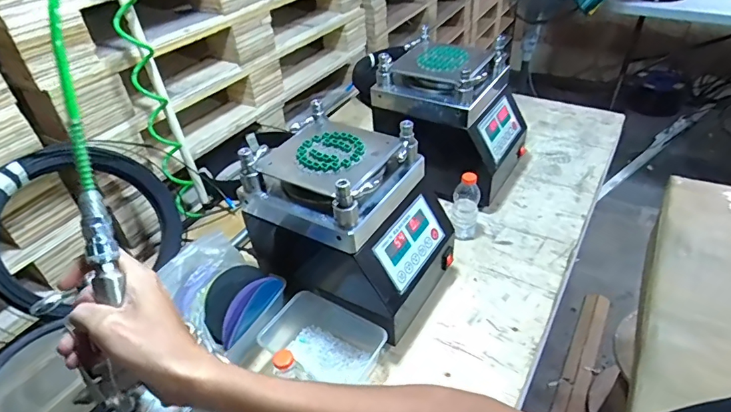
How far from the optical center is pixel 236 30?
1.089 metres

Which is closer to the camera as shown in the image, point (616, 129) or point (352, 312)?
point (352, 312)

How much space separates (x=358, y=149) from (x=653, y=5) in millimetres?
1982

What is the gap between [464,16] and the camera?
2.133 m

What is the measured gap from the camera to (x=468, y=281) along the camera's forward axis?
2.723 ft

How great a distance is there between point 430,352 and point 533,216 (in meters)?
0.397

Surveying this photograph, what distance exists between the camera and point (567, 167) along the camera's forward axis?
1069 mm

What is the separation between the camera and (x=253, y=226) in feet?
2.476

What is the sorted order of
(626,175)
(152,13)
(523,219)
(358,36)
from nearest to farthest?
(523,219) → (152,13) → (358,36) → (626,175)

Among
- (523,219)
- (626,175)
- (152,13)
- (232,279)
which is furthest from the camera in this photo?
(626,175)

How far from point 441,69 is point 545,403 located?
3.516ft

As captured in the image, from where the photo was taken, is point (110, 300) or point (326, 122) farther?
point (326, 122)

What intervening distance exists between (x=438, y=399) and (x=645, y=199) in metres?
2.026

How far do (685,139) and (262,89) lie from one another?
87.13 inches

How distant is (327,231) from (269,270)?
0.221 metres

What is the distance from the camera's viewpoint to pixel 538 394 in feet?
4.615

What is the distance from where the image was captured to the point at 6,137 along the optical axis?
2.522 feet

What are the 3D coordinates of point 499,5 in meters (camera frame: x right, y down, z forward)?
(0.720, -1.081, 2.510)

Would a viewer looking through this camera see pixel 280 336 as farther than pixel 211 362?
Yes

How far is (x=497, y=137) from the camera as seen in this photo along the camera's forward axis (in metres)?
0.940

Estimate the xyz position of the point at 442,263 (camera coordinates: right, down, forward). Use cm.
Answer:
(13.5, 10.1, 80.8)

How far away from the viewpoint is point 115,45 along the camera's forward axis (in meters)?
0.895

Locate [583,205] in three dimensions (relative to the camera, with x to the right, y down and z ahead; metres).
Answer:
(0.462, -0.001, 0.976)
